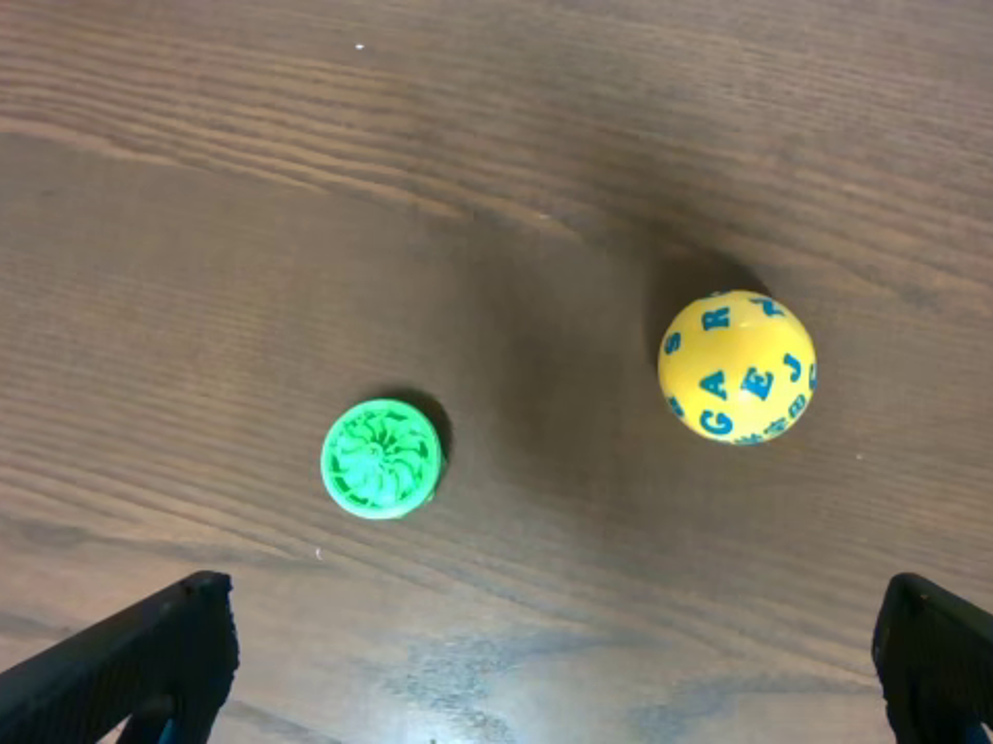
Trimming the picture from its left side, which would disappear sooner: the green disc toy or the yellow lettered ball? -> The green disc toy.
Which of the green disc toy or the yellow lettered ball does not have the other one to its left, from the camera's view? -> The green disc toy.
